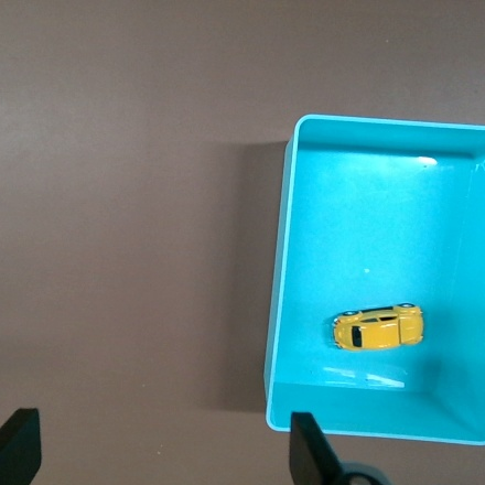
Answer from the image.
Prompt: What distance along the pointing axis separates the jaws from the bin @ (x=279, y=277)?
Response: 0.28m.

Prompt: how much distance between gripper fingers and the car
Response: 0.39m.

Prompt: am i left of the bin
True or false?
Response: True.

